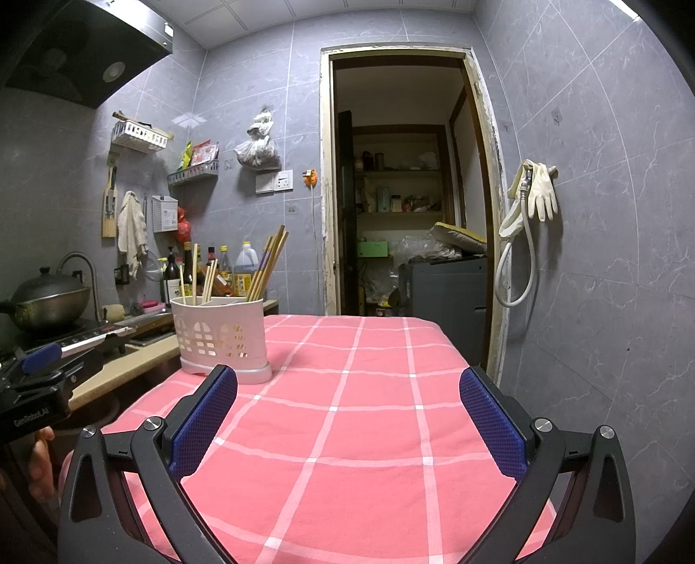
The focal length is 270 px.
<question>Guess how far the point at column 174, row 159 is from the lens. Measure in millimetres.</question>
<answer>1035</answer>
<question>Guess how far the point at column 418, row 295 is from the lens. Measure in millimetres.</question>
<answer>1378</answer>
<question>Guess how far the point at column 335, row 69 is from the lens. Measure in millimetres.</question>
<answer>1041</answer>
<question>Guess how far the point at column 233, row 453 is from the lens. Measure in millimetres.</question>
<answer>220</answer>
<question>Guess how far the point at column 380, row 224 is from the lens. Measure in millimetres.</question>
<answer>2305</answer>
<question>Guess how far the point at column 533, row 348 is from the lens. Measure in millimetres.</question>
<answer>864</answer>
